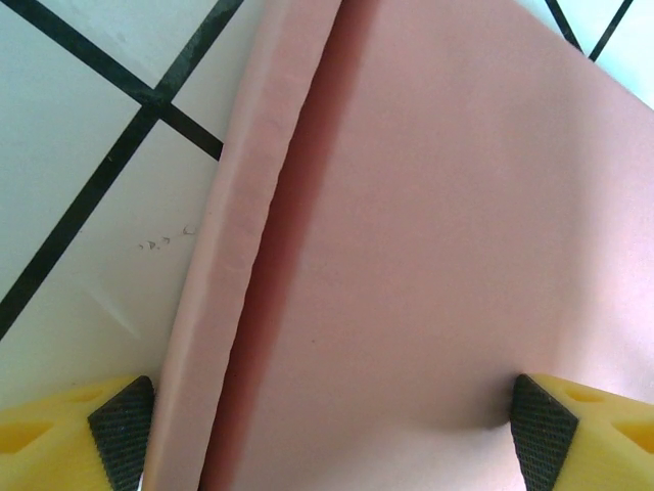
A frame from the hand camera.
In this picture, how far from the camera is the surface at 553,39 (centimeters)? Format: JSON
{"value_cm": 12.6}
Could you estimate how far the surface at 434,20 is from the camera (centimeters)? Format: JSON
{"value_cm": 10.5}
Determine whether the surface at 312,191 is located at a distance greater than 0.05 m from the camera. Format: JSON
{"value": true}
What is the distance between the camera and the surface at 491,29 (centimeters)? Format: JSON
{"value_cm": 11.4}
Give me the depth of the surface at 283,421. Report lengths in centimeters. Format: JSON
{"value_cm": 10.4}
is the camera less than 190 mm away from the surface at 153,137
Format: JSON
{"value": true}
